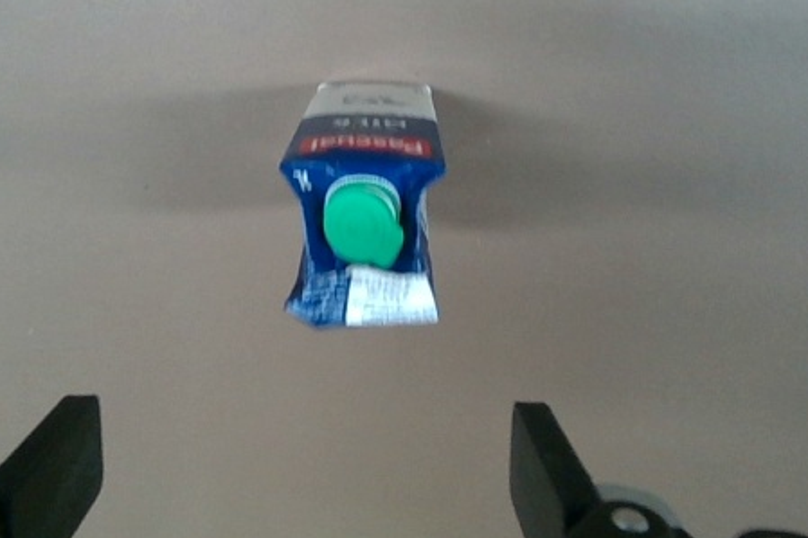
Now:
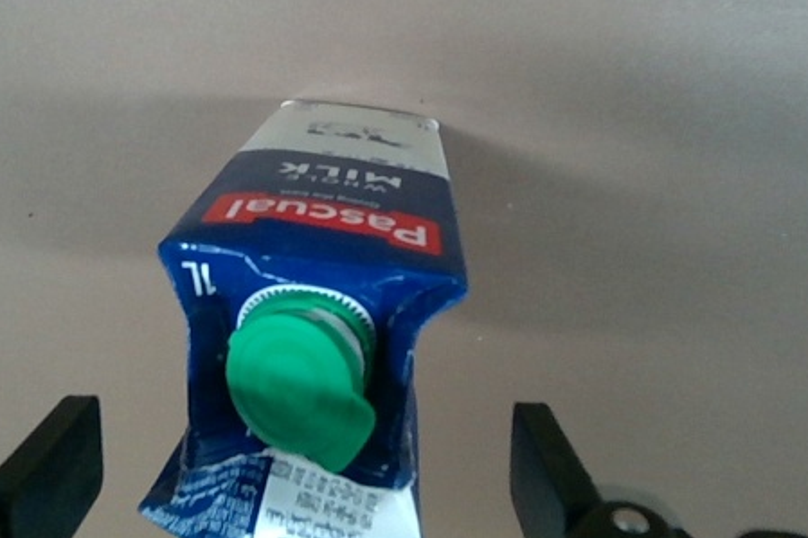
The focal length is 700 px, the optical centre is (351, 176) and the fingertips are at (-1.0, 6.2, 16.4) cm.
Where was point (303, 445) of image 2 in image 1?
[368, 256]
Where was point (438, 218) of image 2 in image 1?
[428, 138]
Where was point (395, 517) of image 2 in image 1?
[419, 293]
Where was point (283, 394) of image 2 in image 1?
[355, 232]
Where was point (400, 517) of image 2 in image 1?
[422, 293]
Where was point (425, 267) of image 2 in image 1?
[423, 162]
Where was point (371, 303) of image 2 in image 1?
[396, 182]
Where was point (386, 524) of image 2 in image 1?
[415, 298]
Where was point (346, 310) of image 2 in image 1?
[383, 188]
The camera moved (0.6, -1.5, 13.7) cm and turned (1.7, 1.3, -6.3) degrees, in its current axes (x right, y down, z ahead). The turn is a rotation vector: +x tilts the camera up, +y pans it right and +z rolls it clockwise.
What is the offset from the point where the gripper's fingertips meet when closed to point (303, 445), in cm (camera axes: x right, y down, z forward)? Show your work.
Match in image 1: (368, 256)
Lens distortion: small
Without the rotation = (368, 256) rotated by (-1.7, -1.3, 6.3) degrees = (342, 278)
Shift in y = 278 - 445 = -167 px
Pixels from centre = 278 - 176 = 102 px
Depth = (focal length * move down - pixels from centre * move ahead) / shift = (700 * (-1.5) - 102 * 13.7) / (-167) = (-1050 - 1397.4) / (-167) = -2447.4 / (-167) = 14.7 cm
Right of the camera = (x - centre x) * depth / focal length = (303 - 351) * 14.7 / 700 = -1.0 cm
Down from the camera = (y - centre y) * depth / focal length = (445 - 176) * 14.7 / 700 = 5.6 cm
Offset = (right, down, depth) - fingertips = (-1.0, 5.6, 14.7) - (-1.0, 6.2, 16.4) = (0.0, -0.6, -1.7) cm
Is that point where the fingertips would close? yes
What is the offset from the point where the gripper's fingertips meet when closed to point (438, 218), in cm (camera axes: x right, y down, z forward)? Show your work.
Match in image 1: (428, 138)
Lens distortion: small
Without the rotation = (428, 138) rotated by (-1.7, -1.3, 6.3) degrees = (414, 167)
Shift in y = 167 - 218 = -51 px
Pixels from centre = 167 - 176 = -9 px
Depth = (focal length * move down - pixels from centre * move ahead) / shift = (700 * (-1.5) - (-9) * 13.7) / (-51) = (-1050 - (-123.3)) / (-51) = -926.7 / (-51) = 18.2 cm
Right of the camera = (x - centre x) * depth / focal length = (438 - 351) * 18.2 / 700 = 2.3 cm
Down from the camera = (y - centre y) * depth / focal length = (218 - 176) * 18.2 / 700 = 1.1 cm
Offset = (right, down, depth) - fingertips = (2.3, 1.1, 18.2) - (-1.0, 6.2, 16.4) = (3.3, -5.1, 1.8) cm
Is that point where the fingertips would close? no
